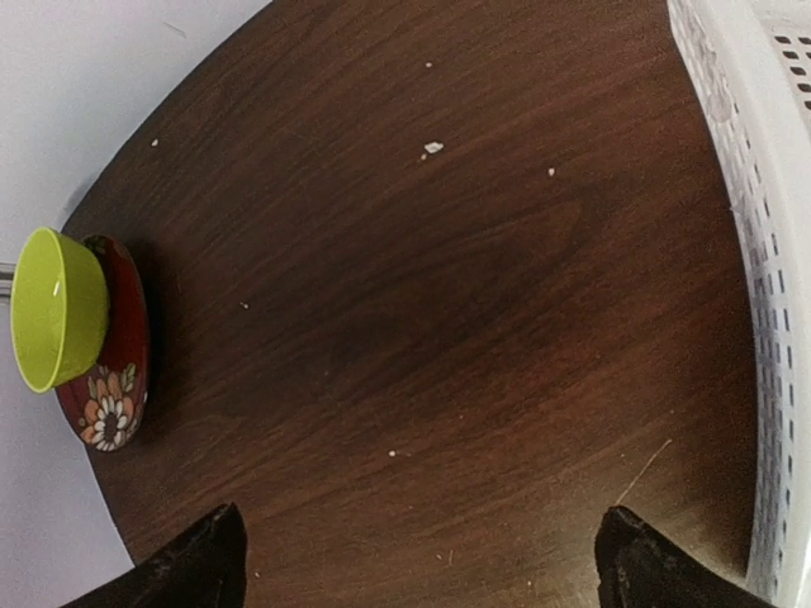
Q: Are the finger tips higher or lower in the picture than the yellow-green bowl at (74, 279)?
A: The finger tips are lower in the picture.
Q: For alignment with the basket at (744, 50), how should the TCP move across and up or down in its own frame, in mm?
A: Aligning the claw with the basket at (744, 50) in the tool frame takes 65 millimetres to the right and 112 millimetres up.
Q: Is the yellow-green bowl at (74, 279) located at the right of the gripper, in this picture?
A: No.
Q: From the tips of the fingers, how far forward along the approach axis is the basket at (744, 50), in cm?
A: I'd say 1.1 centimetres.
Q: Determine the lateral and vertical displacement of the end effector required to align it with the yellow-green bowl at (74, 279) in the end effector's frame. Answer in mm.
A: The gripper should go 213 millimetres to the left and 24 millimetres up.
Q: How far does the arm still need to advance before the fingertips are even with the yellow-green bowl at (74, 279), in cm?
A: That'd be 13.0 centimetres.
